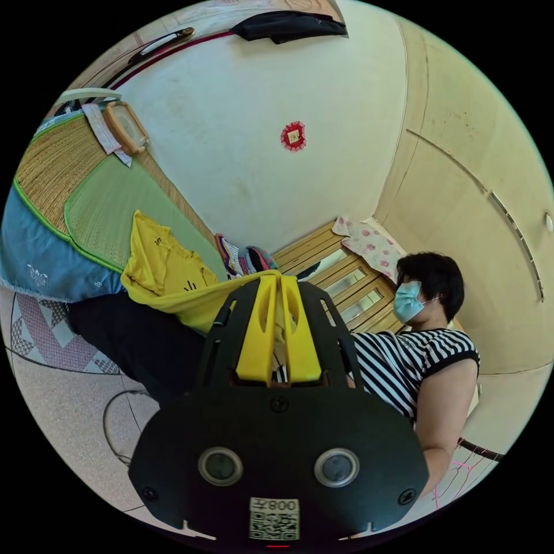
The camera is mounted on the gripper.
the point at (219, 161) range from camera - 1.40 meters
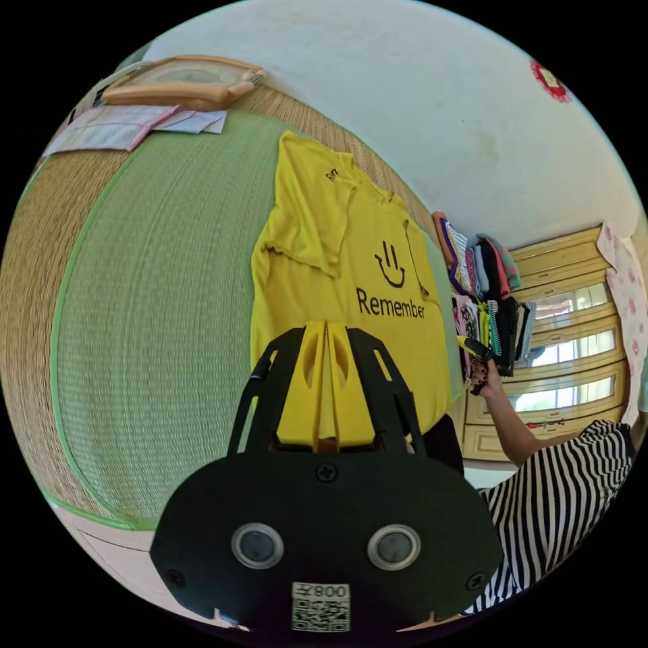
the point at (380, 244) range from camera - 0.58 meters
